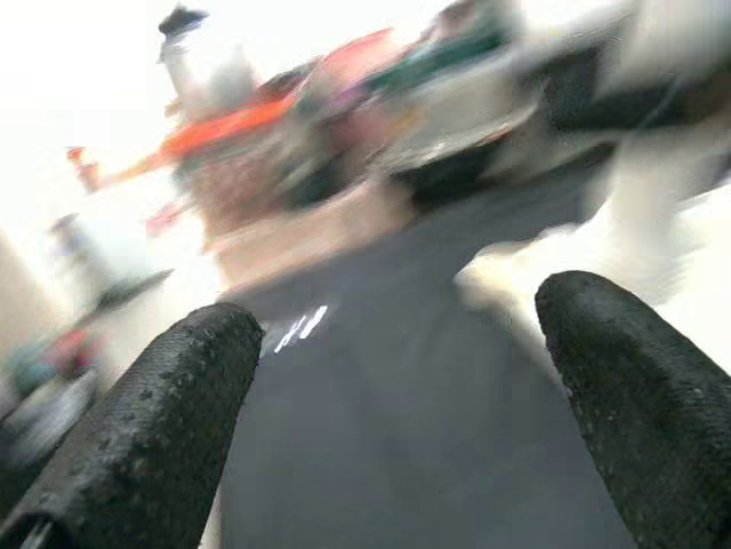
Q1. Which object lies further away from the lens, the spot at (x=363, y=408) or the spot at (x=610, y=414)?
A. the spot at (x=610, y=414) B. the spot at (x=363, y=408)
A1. B

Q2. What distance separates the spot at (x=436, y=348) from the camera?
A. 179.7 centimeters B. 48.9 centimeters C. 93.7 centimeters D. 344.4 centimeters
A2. B

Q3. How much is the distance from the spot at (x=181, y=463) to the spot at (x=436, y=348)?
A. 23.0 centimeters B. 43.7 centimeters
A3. B

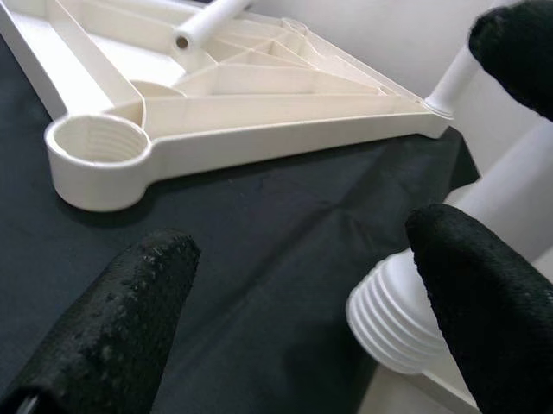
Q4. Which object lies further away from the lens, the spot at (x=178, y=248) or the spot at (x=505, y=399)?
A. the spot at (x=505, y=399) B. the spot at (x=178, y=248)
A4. B

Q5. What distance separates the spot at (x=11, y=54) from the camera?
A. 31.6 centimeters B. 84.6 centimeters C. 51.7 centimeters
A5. A

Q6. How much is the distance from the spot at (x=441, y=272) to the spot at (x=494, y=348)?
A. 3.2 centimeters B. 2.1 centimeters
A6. B

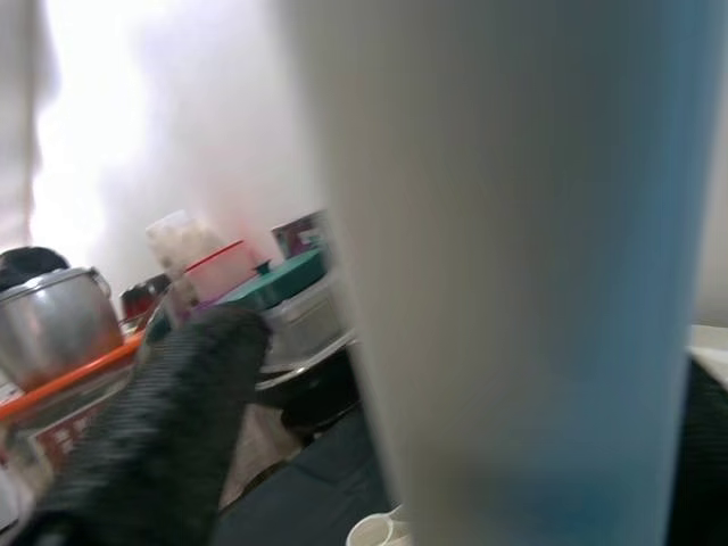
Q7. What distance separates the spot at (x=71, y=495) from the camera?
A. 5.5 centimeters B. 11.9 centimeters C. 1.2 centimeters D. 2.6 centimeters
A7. A

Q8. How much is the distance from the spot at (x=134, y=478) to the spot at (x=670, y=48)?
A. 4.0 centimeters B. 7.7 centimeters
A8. B

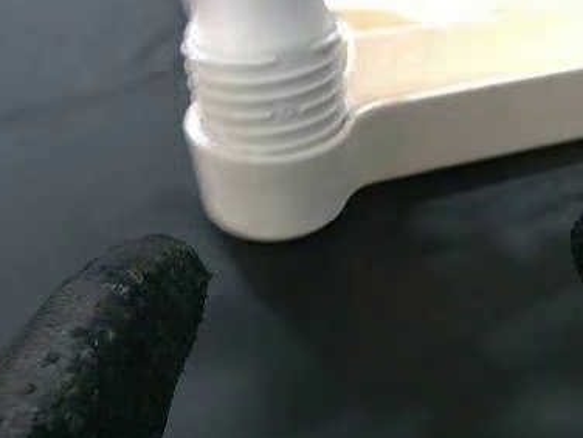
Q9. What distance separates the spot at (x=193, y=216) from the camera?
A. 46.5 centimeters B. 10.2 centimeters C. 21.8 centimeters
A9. C

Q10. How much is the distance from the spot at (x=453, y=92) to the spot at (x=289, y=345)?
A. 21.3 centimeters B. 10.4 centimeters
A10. B

